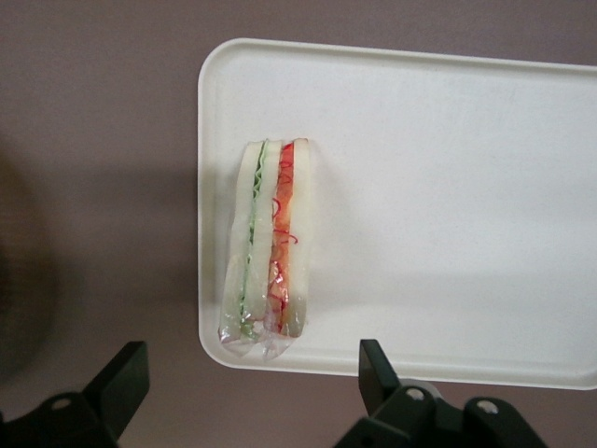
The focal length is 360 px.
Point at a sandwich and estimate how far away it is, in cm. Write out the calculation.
Position in the image: (266, 243)
Endpoints: (229, 244), (309, 253)
Size in the image = sqrt((309 - 229)**2 + (253 - 244)**2) = 81 px
Physical size ~ 5.2 cm
Distance = focal length * physical size / size in the image = 360 * 5.2 / 81 = 23.1 cm
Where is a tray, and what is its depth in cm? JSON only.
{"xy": [448, 206], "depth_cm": 29.2}
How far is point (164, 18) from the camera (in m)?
0.260
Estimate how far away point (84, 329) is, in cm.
32.8
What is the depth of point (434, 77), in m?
0.266
